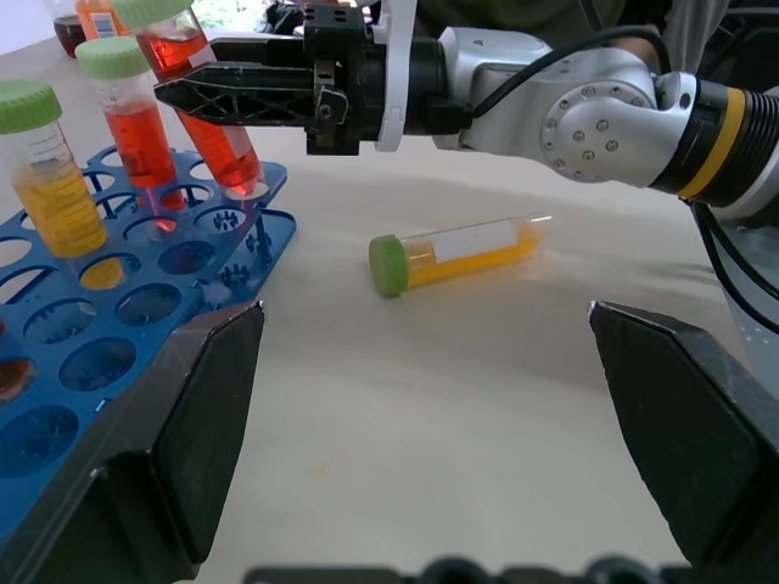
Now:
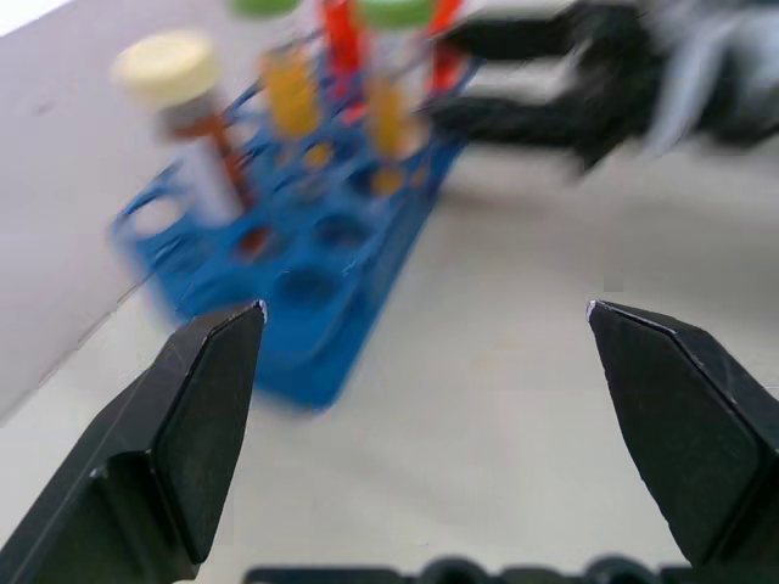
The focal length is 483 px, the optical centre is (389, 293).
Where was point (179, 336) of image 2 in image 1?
on the gripper
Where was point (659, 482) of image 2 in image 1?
on the gripper
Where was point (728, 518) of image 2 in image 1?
on the gripper
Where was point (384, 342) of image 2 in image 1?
hidden
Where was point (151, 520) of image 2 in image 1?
on the gripper
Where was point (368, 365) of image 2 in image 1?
hidden
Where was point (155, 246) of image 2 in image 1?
out of view
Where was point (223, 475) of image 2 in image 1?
on the gripper
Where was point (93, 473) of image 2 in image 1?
on the gripper
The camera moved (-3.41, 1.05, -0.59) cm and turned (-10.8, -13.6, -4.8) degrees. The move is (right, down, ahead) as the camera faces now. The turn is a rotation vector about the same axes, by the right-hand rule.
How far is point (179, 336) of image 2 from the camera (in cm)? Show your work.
Same point in image 1: it moves with the camera, so can't triangulate
Depth ≈ 7.6 cm
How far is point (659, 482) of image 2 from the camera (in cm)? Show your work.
Same point in image 1: it moves with the camera, so can't triangulate
Depth ≈ 7.9 cm
